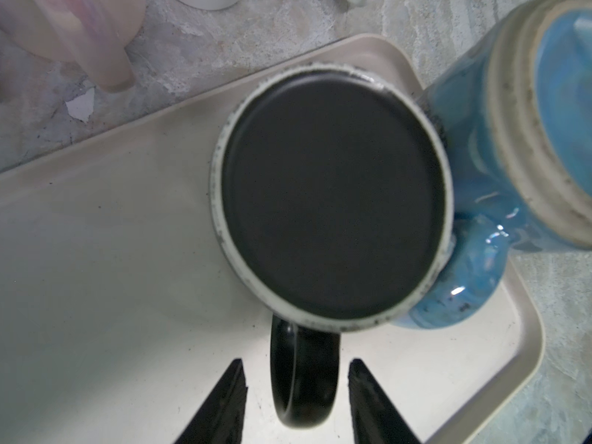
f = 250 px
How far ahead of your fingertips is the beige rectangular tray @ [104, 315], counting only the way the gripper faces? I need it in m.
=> About 0.045 m.
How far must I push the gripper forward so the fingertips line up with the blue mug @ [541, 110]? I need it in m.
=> About 0.023 m.
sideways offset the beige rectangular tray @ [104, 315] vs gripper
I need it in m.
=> Left by 0.111 m.
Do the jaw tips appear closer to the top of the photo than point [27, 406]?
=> Yes.
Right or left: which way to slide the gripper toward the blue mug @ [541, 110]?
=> Right.
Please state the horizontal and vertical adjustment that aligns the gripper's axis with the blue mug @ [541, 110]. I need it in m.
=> Right by 0.077 m and up by 0.083 m.
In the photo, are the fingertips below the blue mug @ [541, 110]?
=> Yes.
